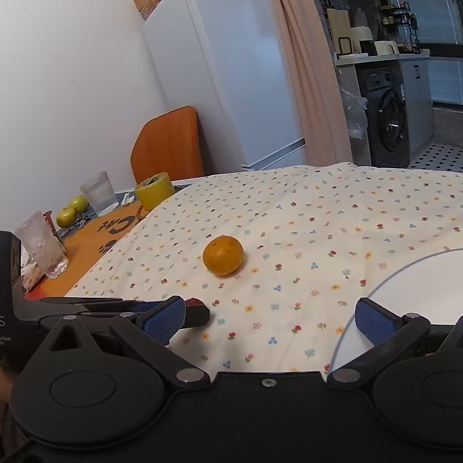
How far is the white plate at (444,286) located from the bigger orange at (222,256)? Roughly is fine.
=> approx. 21 cm
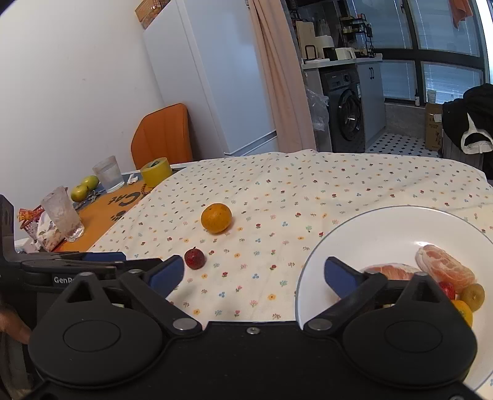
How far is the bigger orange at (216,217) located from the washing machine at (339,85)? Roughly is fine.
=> approx. 163 cm
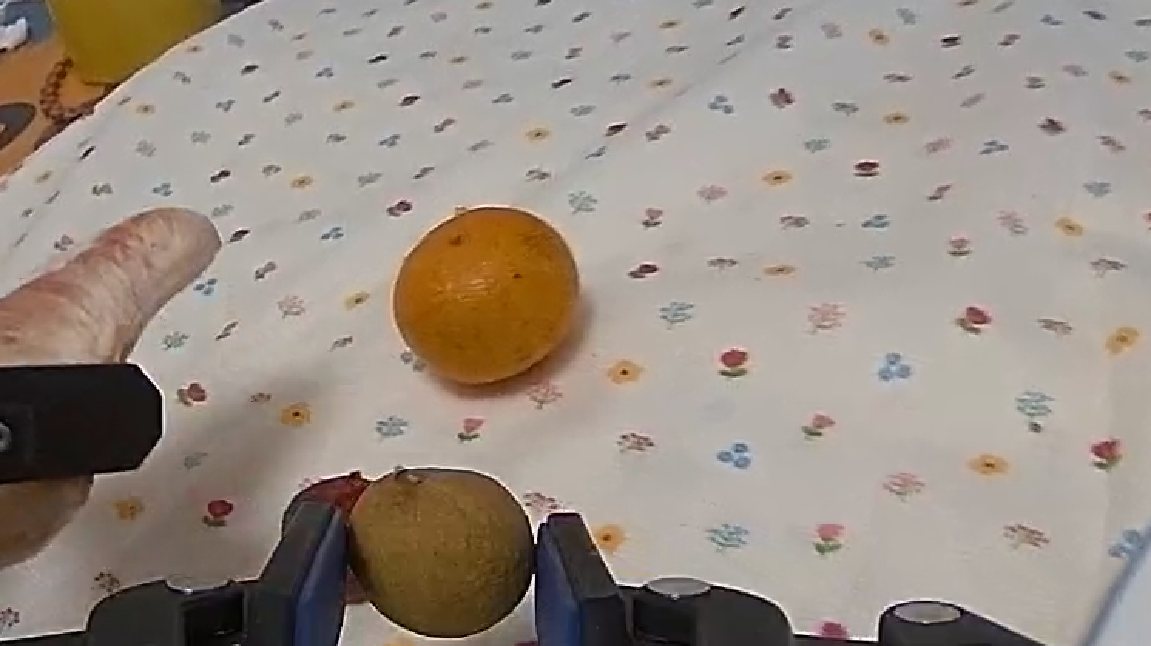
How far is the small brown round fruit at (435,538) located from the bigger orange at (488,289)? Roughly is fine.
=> approx. 13 cm
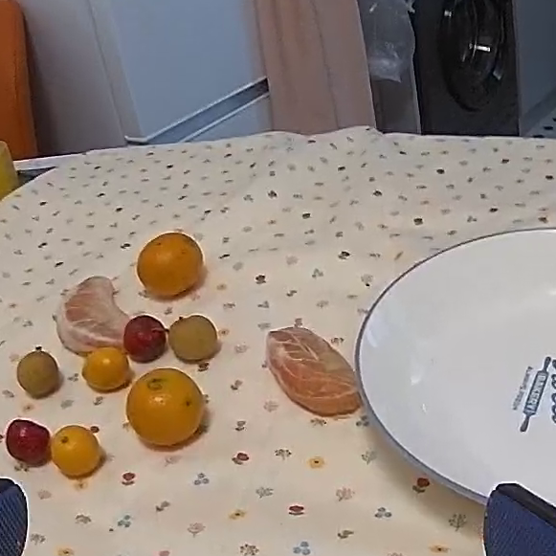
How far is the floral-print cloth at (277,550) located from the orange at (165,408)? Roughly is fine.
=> approx. 9 cm
